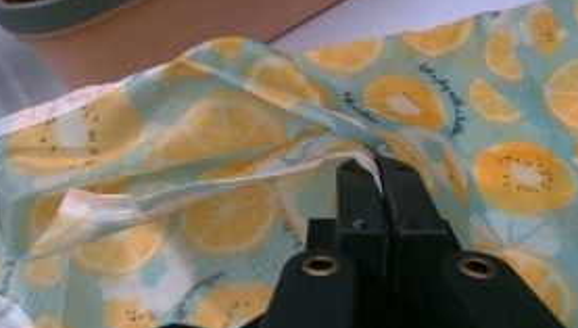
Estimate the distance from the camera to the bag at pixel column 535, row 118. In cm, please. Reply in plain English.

It's about 22.2 centimetres away.

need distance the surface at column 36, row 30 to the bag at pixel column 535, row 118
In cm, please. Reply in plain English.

Looks like 25.4 centimetres.

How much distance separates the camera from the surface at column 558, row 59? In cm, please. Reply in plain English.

22.9 centimetres, roughly.

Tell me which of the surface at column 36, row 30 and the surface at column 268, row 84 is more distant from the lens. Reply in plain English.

It's the surface at column 36, row 30.

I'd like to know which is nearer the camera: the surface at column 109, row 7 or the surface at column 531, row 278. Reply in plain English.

The surface at column 531, row 278 is closer.

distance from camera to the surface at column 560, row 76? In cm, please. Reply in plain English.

Approximately 22.5 centimetres.

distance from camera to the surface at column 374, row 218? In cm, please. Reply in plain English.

The camera is 8.1 centimetres from the surface at column 374, row 218.

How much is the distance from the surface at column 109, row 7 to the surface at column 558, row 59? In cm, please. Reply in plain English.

My estimate is 23.6 centimetres.

